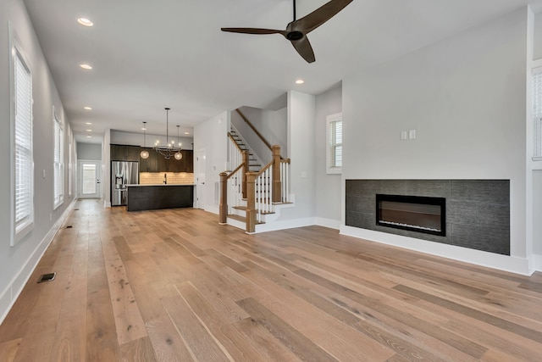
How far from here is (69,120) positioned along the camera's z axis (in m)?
8.45

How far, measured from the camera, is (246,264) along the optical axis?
3156 mm

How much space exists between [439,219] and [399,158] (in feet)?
3.46

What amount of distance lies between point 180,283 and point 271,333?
1.22m

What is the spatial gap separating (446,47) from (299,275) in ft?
11.6

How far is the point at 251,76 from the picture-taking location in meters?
4.91

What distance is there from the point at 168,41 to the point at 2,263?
306cm

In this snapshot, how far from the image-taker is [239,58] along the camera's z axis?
4156 millimetres

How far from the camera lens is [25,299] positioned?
2254 mm

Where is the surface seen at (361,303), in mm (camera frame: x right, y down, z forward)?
(751, 1016, 2201)

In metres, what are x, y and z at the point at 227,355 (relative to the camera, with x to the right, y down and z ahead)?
(-0.25, 1.01, 1.54)

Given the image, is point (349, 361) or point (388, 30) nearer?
point (349, 361)

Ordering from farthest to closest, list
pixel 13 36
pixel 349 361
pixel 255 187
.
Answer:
1. pixel 255 187
2. pixel 13 36
3. pixel 349 361

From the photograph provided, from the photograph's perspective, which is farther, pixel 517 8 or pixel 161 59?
pixel 161 59

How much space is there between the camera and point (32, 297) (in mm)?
2307

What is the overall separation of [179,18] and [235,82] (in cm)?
216

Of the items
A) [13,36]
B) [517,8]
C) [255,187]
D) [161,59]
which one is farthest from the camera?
[255,187]

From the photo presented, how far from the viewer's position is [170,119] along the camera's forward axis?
27.5ft

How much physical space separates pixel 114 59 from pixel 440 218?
5.36 m

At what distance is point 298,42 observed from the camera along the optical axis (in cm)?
284

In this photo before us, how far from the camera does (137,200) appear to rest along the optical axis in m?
8.54

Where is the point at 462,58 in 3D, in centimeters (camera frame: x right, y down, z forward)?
(247, -158, 340)
